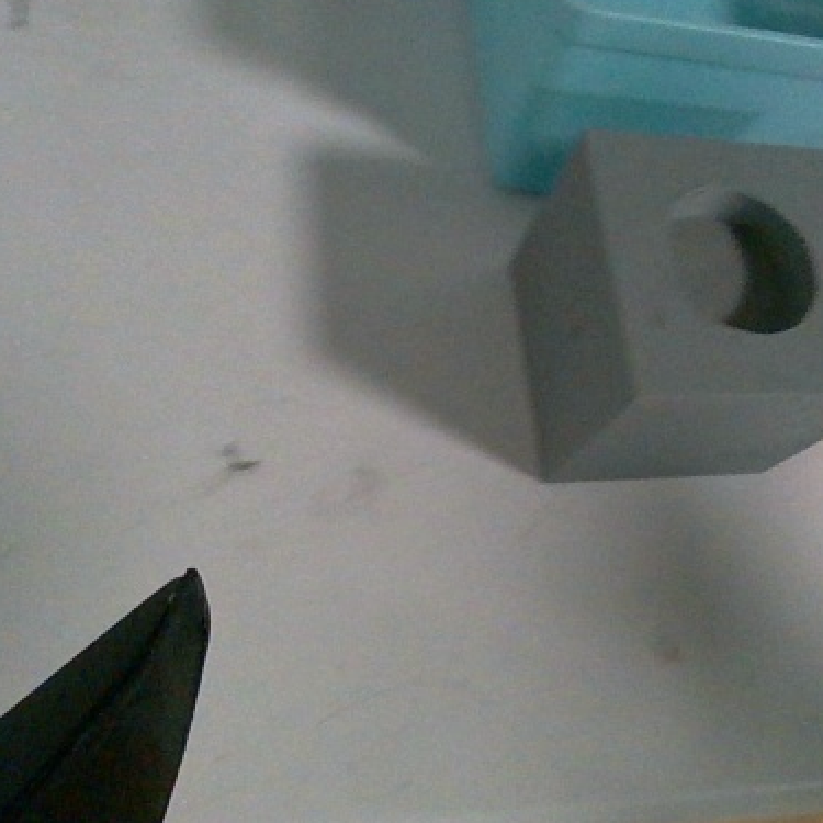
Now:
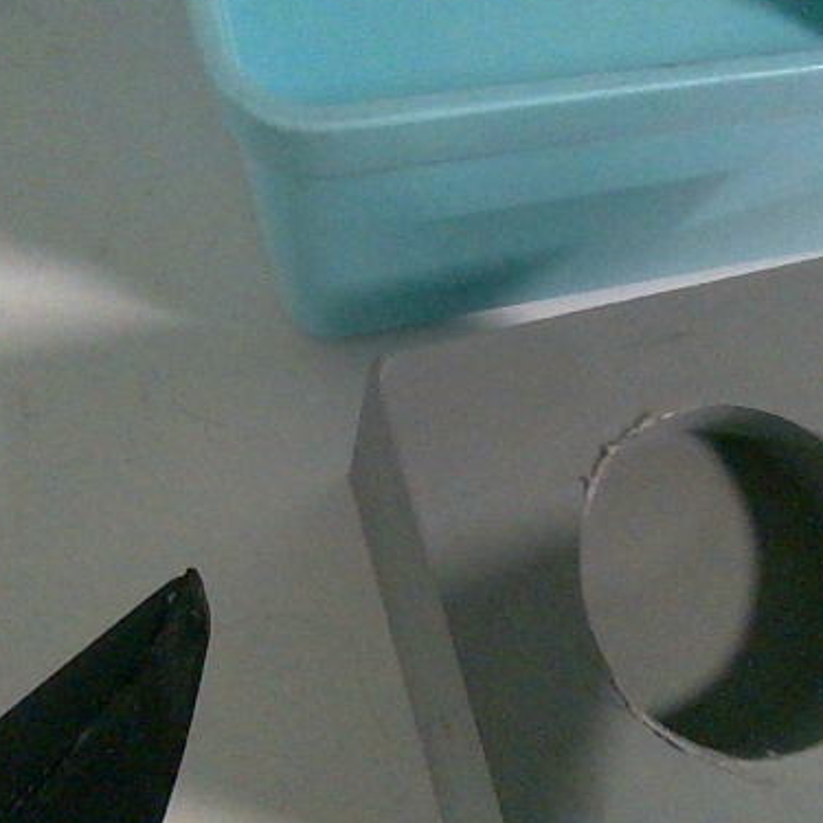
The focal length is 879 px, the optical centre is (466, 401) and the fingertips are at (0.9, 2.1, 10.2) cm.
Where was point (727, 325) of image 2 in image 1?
[748, 162]
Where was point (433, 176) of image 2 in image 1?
[620, 62]
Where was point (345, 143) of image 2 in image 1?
[594, 24]
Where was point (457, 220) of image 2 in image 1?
[619, 101]
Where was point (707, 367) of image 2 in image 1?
[735, 178]
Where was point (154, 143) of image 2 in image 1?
[423, 63]
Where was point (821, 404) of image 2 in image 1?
[788, 204]
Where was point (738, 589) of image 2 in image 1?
[737, 291]
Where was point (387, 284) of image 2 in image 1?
[564, 144]
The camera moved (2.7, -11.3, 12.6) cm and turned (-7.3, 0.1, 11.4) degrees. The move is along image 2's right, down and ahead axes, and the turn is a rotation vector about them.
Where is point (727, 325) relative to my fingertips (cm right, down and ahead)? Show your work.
In image 1: (748, 162)
Lens distortion: small
Without the rotation = (748, 162) rotated by (7.3, -0.1, -11.4) degrees = (693, -17)
Disparity in y = -17 - 325 = -342 px
Pixels from centre = -17 - 401 = -418 px
Depth = (focal length × move down - pixels from centre × move ahead) / disparity = (879 × (-11.3) - (-418) × 12.6) / (-342) = (-9932.7 - (-5266.8)) / (-342) = -4665.9 / (-342) = 13.6 cm
Right of the camera = (x - centre x) × depth / focal length = (727 - 466) × 13.6 / 879 = 4.0 cm
Down from the camera = (y - centre y) × depth / focal length = (325 - 401) × 13.6 / 879 = -1.2 cm
From the fingertips = (right, down, depth) - fingertips = (4.0, -1.2, 13.6) - (0.9, 2.1, 10.2) = (3.1, -3.3, 3.4) cm
Is that point where the fingertips would close? no
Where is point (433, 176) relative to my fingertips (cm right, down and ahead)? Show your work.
In image 1: (620, 62)
Lens distortion: small
Without the rotation = (620, 62) rotated by (7.3, -0.1, -11.4) degrees = (542, -99)
Disparity in y = -99 - 176 = -275 px
Pixels from centre = -99 - 401 = -500 px
Depth = (focal length × move down - pixels from centre × move ahead) / disparity = (879 × (-11.3) - (-500) × 12.6) / (-275) = (-9932.7 - (-6300)) / (-275) = -3632.7 / (-275) = 13.2 cm
Right of the camera = (x - centre x) × depth / focal length = (433 - 466) × 13.2 / 879 = -0.5 cm
Down from the camera = (y - centre y) × depth / focal length = (176 - 401) × 13.2 / 879 = -3.4 cm
From the fingertips = (right, down, depth) - fingertips = (-0.5, -3.4, 13.2) - (0.9, 2.1, 10.2) = (-1.4, -5.5, 3.0) cm
Is that point where the fingertips would close? no
